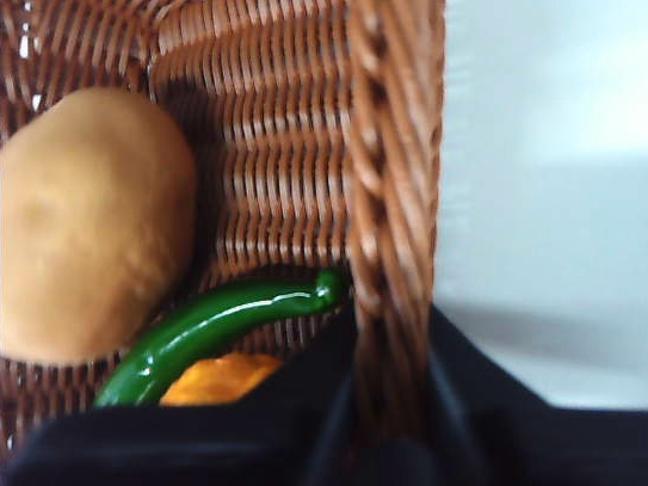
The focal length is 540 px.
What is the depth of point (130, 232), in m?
0.164
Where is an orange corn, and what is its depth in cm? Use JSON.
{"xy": [217, 380], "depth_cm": 15.2}
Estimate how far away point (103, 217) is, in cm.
16.0
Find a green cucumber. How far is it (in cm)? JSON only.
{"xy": [213, 324], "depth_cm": 16.2}
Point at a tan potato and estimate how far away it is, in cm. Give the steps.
Pixel: (87, 225)
Edge pixels: (97, 87), (97, 360)
Size in the image = 360 - 87 = 273 px
Real size ≈ 8.8 cm
Depth = focal length * real size / size in the image = 540 * 8.8 / 273 = 17.4 cm
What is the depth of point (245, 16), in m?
0.202
